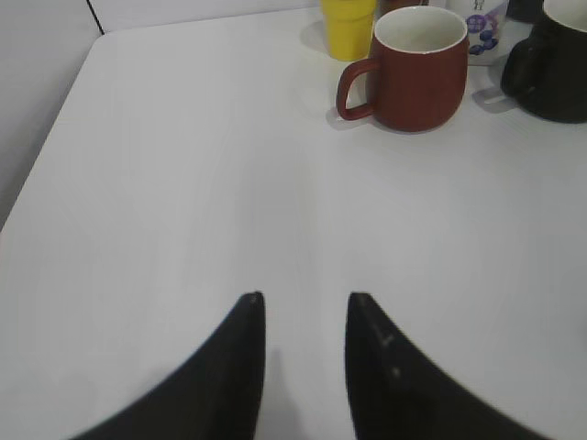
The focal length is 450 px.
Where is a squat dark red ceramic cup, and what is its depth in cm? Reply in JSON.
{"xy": [415, 66], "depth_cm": 36.4}
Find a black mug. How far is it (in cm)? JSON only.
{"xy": [545, 73], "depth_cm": 38.6}
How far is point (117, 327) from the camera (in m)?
0.32
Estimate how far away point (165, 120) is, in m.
0.47
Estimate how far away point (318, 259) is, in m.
0.34
